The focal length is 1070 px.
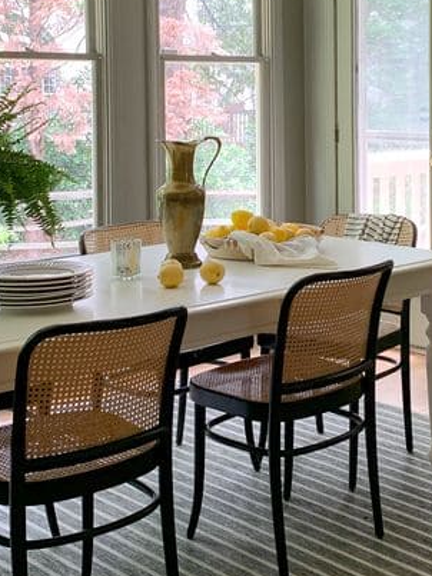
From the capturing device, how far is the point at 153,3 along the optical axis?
4824 millimetres

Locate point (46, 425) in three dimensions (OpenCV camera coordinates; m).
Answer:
(-0.36, 0.29, 2.40)

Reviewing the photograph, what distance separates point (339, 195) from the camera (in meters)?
5.47

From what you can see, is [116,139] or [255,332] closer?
[255,332]

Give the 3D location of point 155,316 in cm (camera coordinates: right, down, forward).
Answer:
(-13, 6, 242)

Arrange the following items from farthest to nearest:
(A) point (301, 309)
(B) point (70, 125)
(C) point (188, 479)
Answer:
(B) point (70, 125) > (C) point (188, 479) > (A) point (301, 309)

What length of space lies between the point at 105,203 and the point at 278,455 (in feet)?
7.19

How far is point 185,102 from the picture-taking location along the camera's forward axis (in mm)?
5111

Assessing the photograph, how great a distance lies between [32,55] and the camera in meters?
4.53

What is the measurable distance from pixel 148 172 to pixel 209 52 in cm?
71

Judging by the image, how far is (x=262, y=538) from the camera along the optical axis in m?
3.27

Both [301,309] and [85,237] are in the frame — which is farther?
[85,237]

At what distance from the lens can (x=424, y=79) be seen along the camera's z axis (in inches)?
196

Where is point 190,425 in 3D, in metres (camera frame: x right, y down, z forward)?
(-0.09, 0.54, 4.41)

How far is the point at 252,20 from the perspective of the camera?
5.33 m

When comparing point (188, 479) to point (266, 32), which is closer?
point (188, 479)

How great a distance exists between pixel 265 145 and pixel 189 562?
2795 millimetres

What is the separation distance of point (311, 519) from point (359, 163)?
2413 mm

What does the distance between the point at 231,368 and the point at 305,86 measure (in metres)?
2.62

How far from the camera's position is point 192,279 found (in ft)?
10.1

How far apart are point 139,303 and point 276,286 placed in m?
0.40

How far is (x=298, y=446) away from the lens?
3998 mm

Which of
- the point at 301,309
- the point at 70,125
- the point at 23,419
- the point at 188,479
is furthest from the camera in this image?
the point at 70,125
